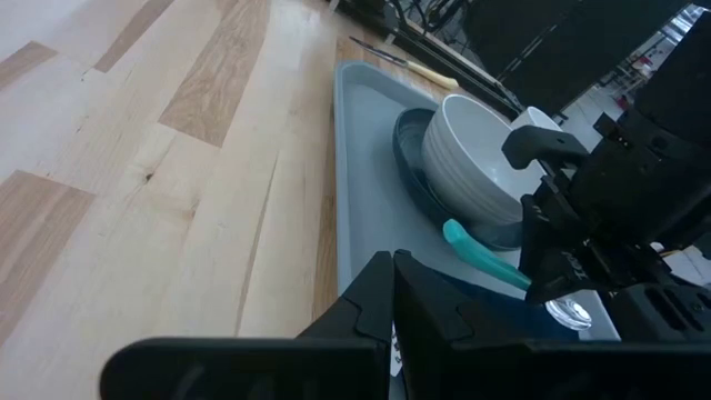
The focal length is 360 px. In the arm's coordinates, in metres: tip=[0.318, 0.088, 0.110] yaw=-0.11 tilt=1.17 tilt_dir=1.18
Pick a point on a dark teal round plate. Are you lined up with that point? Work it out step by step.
Dark teal round plate: at (413, 167)
Going straight down, the gripper lands at: (246, 371)
Error right in the image ≈ 0.128 m
Error up in the image ≈ 0.216 m
Image right, in the arm's axes = (cos(yaw), sin(yaw)) = (cos(-0.11), sin(-0.11)) = (0.994, -0.110)
Image up, in the arm's axes = (-sin(yaw), cos(yaw)) = (0.110, 0.994)
Move = error right * image right + error up * image up = 0.128 * (0.994, -0.110) + 0.216 * (0.110, 0.994) = (0.151, 0.201) m
Target = tip + move = (0.318, 0.088) + (0.151, 0.201) = (0.469, 0.289) m
Length of the move = sqrt(0.151^2 + 0.201^2) = 0.251 m
Lined up (within 0.02 m)? 0.251 >= 0.02, so no
